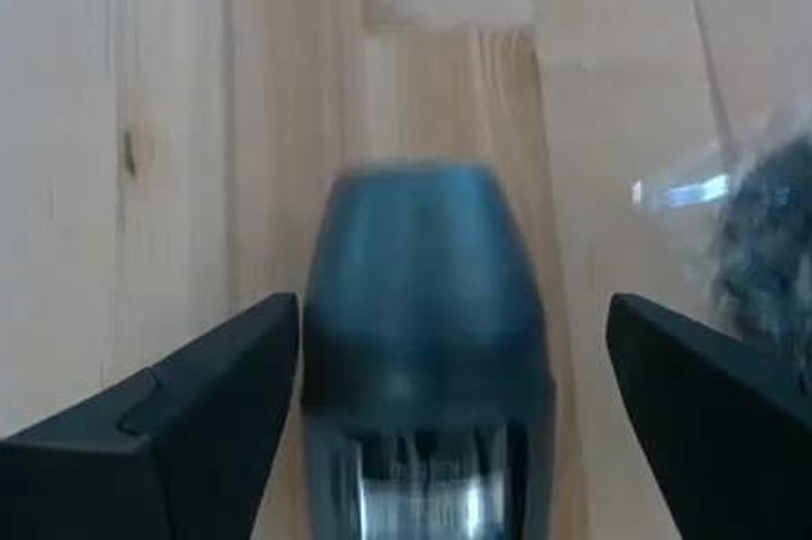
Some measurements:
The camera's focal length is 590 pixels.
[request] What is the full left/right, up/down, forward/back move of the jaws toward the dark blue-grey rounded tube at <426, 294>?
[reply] Left: 8 mm, up: 10 mm, back: 8 mm
